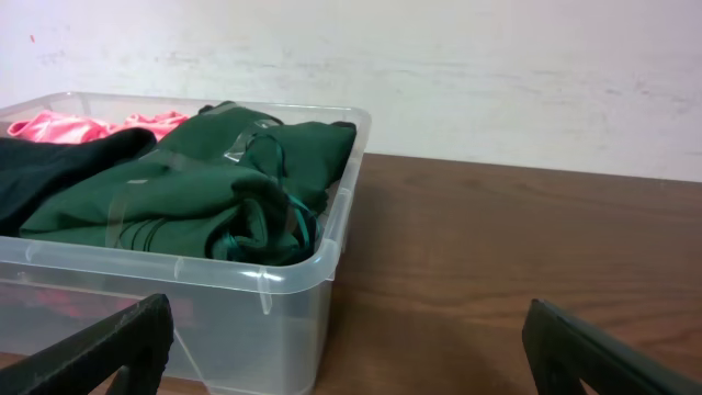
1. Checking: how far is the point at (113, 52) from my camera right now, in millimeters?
~620 mm
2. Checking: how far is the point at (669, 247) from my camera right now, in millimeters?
~411 mm
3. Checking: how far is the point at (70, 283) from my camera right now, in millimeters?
~179 mm
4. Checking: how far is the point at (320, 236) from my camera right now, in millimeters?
~218 mm
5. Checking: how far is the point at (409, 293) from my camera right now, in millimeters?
~339 mm
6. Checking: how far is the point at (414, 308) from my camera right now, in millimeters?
~323 mm
